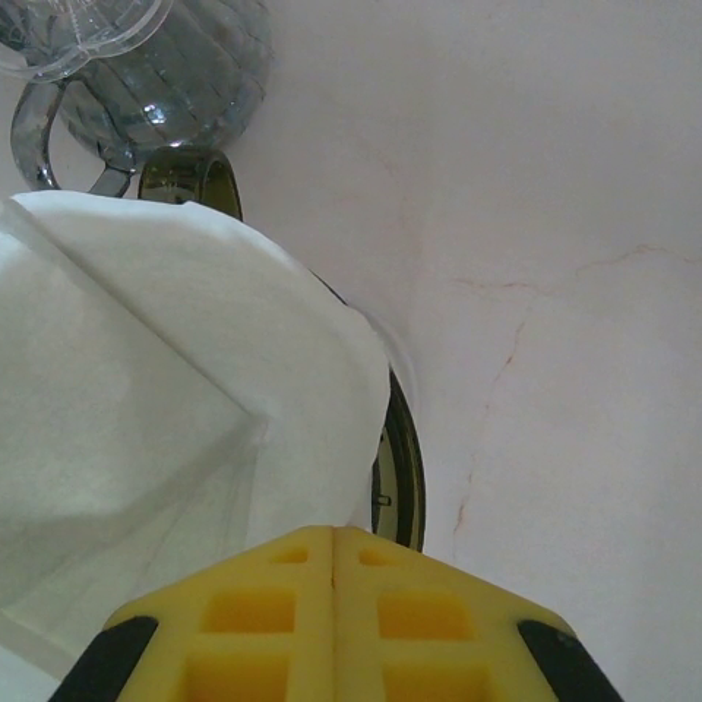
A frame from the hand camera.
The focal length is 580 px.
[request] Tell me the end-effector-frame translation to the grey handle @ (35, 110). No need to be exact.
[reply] Left: 11 cm, up: 6 cm and forward: 15 cm.
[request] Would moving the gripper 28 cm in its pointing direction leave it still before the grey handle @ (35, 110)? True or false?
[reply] False.
